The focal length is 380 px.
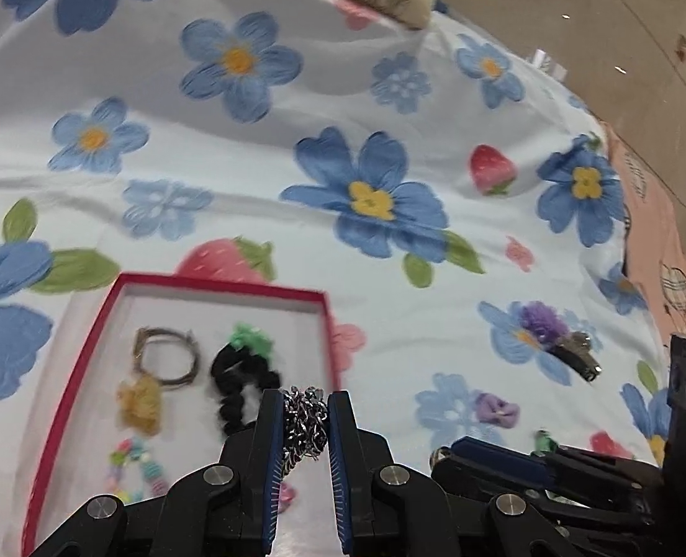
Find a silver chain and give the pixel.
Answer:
[305, 432]

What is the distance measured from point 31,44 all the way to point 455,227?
74.1 cm

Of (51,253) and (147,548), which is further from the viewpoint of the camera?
(51,253)

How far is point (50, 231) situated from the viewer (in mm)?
348

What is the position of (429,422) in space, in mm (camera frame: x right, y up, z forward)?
(82, -131, 332)

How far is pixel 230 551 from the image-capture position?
5.9cm

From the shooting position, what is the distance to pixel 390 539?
0.208ft

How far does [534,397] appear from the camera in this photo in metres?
0.400

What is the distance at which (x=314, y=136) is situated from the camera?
56.9 centimetres

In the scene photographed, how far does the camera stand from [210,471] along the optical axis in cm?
7.3

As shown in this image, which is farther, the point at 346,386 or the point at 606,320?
the point at 606,320

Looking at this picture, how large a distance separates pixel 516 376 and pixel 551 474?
0.917 ft

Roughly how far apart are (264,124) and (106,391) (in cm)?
42.7

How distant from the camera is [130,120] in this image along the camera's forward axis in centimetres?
45.1

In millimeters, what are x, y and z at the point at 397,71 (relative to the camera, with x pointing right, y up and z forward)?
(98, 352, 580)

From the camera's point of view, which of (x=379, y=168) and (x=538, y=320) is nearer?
(x=538, y=320)

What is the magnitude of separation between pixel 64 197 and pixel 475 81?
69.7 centimetres

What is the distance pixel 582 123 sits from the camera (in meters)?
0.749
